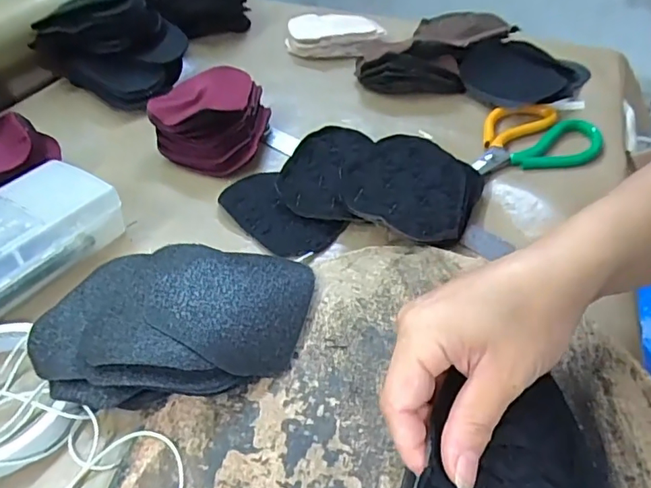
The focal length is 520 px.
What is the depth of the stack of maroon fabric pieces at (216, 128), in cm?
48.2
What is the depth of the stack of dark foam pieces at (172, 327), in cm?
30.3
